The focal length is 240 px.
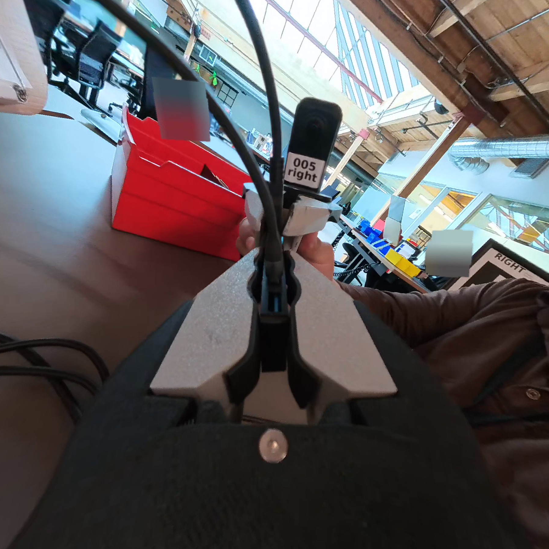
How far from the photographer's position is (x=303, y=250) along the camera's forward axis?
244mm

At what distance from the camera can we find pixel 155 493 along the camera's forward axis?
0.143 feet

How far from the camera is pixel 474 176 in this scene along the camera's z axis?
15.115ft

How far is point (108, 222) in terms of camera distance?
11.51 inches

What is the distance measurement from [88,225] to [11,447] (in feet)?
0.722

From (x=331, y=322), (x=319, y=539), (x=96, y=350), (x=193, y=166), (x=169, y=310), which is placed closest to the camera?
(x=319, y=539)

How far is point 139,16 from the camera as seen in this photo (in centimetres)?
499.9

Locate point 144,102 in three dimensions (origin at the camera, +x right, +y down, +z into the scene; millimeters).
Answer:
(-911, -1201, 1726)

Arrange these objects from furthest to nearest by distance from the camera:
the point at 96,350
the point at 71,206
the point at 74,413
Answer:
the point at 71,206 > the point at 96,350 > the point at 74,413

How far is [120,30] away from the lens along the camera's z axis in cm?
414.7

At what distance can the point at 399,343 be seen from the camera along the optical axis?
0.251 feet

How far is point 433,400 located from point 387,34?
4.791m

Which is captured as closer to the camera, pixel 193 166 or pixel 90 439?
pixel 90 439

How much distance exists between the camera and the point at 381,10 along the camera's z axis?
3.163m

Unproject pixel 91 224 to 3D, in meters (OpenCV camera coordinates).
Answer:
(-0.203, -0.055, 0.272)

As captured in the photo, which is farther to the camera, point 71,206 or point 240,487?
point 71,206

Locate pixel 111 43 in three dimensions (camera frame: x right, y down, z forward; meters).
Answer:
(-1.837, -2.607, 2.788)

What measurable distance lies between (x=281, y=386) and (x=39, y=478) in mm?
173

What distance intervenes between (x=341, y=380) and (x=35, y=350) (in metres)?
0.184

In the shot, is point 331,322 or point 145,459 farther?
point 331,322

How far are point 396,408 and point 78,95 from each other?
441.3 cm

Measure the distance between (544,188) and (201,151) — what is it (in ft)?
16.601

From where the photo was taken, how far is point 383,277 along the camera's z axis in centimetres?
229.4
